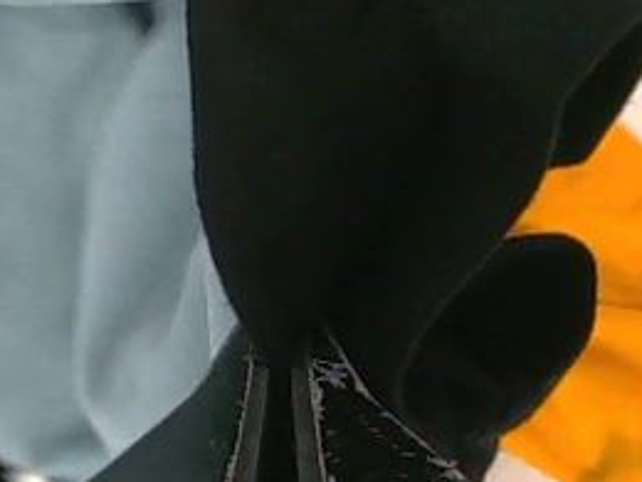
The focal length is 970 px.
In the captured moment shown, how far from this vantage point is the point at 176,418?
0.336ft

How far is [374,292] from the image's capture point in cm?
14.1

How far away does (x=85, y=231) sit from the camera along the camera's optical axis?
0.260m

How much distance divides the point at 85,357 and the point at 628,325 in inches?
5.75

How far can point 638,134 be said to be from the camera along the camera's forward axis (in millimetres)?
271

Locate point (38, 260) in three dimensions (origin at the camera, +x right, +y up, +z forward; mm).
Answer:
(-76, -5, 259)

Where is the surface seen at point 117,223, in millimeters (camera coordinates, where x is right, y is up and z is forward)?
(-53, 4, 252)

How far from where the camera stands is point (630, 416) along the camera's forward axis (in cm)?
27.1

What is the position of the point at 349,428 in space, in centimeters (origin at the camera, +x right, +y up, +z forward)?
(0.3, -1.9, 9.9)

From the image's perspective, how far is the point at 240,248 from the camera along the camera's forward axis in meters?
0.134

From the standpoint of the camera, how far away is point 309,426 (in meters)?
0.101

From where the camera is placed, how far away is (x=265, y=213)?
0.136 metres

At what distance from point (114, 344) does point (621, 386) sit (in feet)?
0.451

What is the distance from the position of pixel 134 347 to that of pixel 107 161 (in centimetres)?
4.9

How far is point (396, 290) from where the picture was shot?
14.1cm
